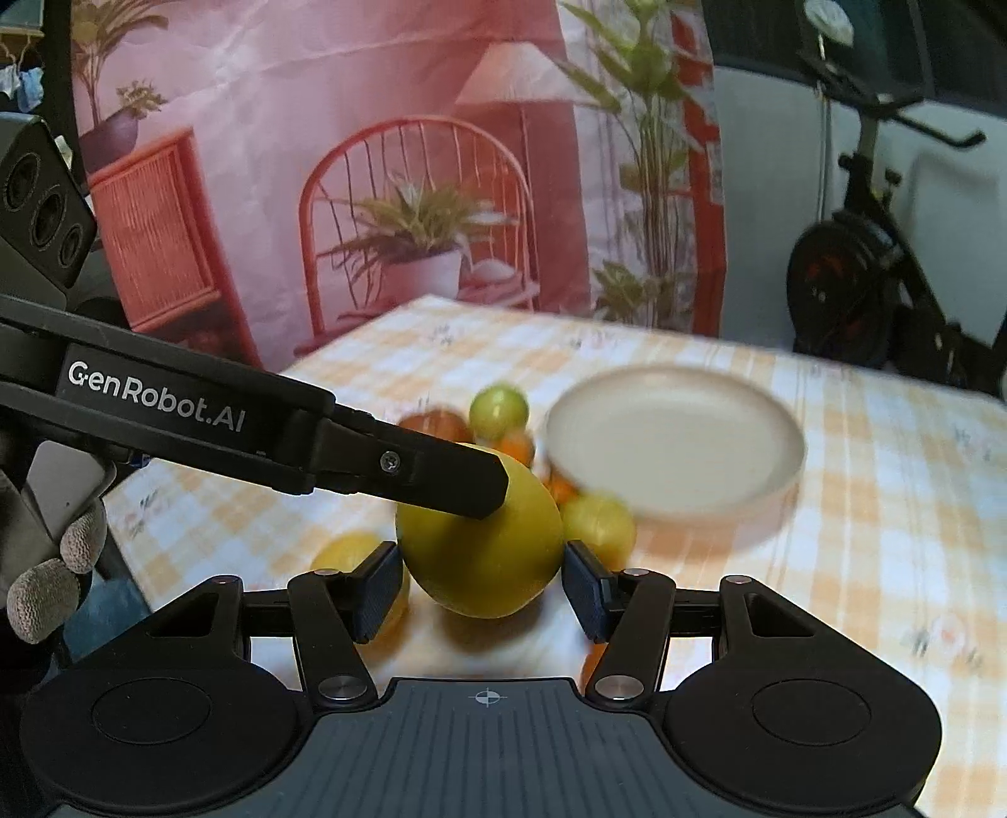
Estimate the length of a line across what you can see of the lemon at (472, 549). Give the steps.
Physical size ≈ 4.7 cm
Opposite edges: (416, 581), (555, 503)
Apparent size = √((555 − 416)² + (581 − 503)²) = 159 px
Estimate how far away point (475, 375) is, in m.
0.484
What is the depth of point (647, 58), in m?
0.660
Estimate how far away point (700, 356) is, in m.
0.456
